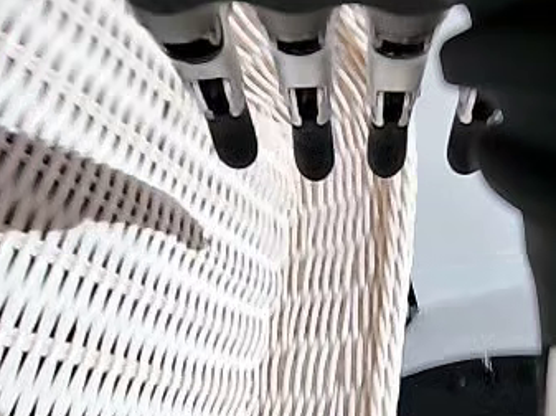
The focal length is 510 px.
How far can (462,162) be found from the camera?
0.467 ft

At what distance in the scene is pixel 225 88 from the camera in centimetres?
13.3

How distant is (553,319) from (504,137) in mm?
23

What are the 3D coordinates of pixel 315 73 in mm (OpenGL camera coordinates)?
(10, 32, -134)

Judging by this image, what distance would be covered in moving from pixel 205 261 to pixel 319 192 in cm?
8.5

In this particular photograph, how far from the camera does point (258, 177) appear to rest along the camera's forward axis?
0.864 ft

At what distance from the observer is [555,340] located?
2.39 inches

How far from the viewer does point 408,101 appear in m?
0.138

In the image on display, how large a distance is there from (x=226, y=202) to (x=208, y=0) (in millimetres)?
162

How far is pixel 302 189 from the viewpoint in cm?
28.8

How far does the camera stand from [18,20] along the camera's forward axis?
0.546 ft

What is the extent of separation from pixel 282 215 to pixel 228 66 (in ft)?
0.496

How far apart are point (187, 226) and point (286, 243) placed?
68mm

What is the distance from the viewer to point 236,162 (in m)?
0.159

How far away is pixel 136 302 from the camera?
0.192 meters

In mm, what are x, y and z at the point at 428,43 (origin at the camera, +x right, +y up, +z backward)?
(31, 33, -114)

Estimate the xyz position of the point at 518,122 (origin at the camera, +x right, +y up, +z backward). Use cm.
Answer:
(2.6, 0.9, -5.7)
